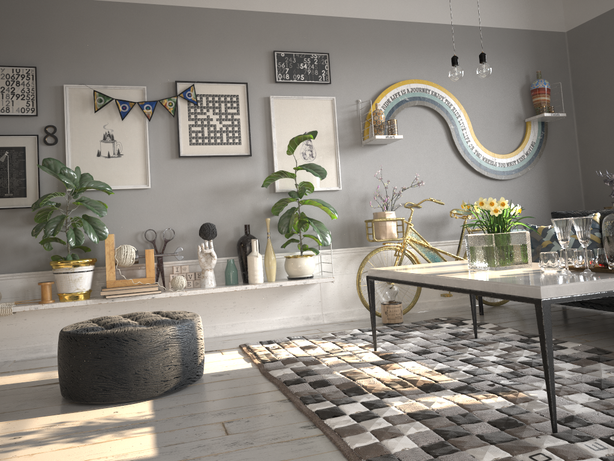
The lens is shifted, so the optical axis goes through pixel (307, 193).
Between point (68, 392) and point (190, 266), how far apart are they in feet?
5.34

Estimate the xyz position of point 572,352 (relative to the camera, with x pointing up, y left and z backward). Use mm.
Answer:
(-847, -1429, -2850)

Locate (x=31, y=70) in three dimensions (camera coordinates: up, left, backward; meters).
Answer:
(0.90, 2.01, -3.86)

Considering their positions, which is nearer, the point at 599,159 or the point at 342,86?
the point at 342,86

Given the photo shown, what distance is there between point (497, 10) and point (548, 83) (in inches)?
34.1

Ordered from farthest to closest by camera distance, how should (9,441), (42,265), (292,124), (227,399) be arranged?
1. (292,124)
2. (42,265)
3. (227,399)
4. (9,441)

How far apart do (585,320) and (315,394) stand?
2371 millimetres

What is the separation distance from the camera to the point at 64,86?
3.91m

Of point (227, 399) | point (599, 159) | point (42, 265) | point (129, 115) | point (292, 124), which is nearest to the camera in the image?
point (227, 399)

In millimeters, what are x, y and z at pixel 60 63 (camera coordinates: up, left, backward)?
(968, 1831, -3946)

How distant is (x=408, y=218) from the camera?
15.4 feet

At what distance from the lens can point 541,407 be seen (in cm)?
203

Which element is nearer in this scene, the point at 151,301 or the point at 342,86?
the point at 151,301

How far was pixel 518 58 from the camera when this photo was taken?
5225 millimetres

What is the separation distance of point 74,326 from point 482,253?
2.08 metres

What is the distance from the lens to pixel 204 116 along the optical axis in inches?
166

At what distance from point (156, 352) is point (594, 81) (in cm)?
472

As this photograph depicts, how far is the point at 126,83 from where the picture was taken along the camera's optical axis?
408 centimetres

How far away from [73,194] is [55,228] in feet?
0.91

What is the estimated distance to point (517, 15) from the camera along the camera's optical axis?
527 centimetres

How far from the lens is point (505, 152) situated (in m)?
5.08

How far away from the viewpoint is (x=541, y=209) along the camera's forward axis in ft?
16.9

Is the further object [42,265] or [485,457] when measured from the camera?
[42,265]
